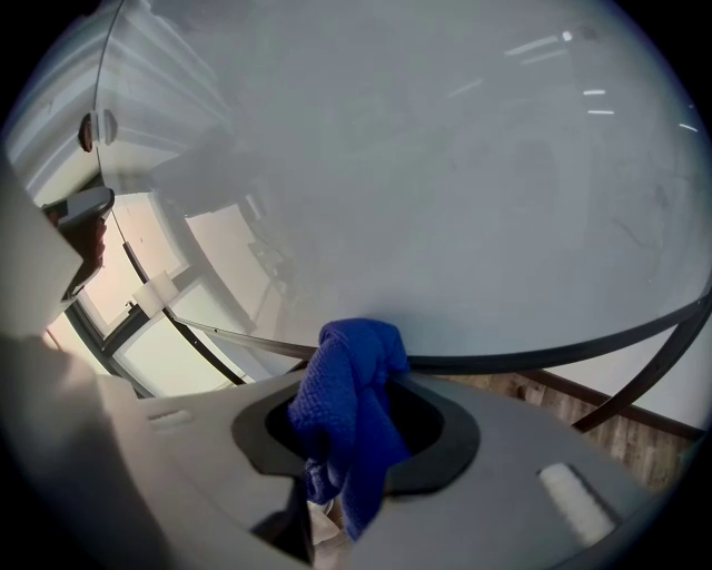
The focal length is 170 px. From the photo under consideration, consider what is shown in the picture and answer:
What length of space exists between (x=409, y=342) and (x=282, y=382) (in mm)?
80

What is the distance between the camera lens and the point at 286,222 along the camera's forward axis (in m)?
0.096

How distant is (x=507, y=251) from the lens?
6.1 cm

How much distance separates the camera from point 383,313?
0.101 m

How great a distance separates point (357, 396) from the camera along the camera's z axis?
0.247 feet

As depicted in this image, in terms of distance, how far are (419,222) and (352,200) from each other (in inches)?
1.33

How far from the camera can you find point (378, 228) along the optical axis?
0.259 feet

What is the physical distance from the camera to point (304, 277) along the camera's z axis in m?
0.109

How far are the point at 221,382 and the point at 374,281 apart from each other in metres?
1.556

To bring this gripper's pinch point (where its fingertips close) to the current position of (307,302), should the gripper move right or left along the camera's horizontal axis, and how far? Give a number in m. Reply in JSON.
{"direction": "left", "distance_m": 0.030}

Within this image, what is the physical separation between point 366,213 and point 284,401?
0.310 ft

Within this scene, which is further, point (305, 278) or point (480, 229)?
point (305, 278)

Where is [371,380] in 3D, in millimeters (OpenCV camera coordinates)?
(7, 53, 85)

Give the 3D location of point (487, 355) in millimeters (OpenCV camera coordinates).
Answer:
(84, 47, 90)

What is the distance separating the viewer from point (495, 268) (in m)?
0.067

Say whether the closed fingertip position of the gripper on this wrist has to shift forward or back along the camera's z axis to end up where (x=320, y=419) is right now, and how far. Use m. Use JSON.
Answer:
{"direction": "back", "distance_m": 0.052}

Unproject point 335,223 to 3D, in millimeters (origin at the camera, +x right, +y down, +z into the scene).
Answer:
(-12, -32, 85)

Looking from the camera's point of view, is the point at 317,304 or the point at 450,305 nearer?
the point at 450,305

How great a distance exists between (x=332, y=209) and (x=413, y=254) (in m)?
0.047

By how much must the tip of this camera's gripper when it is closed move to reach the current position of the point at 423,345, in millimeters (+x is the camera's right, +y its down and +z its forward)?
(48, -14, -8)

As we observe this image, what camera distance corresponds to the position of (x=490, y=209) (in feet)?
0.190

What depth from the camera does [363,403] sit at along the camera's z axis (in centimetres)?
7.2

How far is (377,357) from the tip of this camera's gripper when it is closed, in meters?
0.025

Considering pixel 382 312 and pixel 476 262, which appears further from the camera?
pixel 382 312

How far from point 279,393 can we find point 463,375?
4.89 inches
